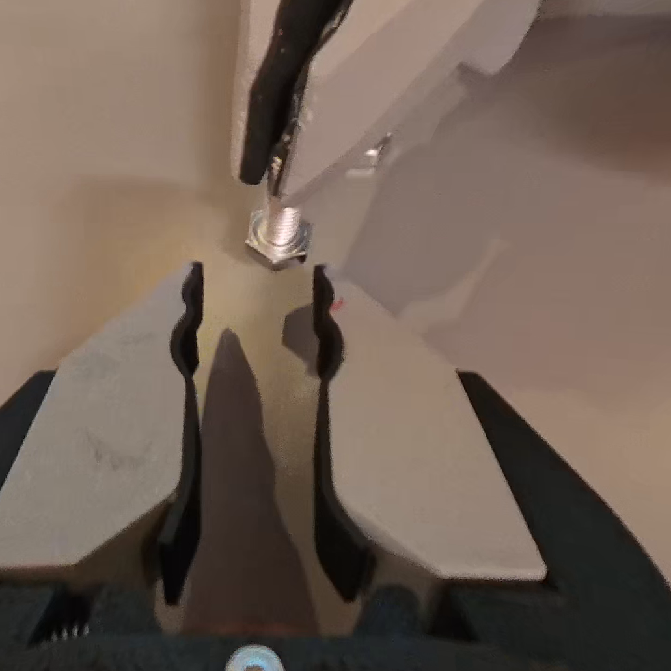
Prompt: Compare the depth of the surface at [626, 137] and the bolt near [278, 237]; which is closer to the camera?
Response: Closer: the bolt near [278, 237]

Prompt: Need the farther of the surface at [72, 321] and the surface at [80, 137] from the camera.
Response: Looks like the surface at [80, 137].

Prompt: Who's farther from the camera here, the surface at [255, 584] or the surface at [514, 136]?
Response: the surface at [514, 136]

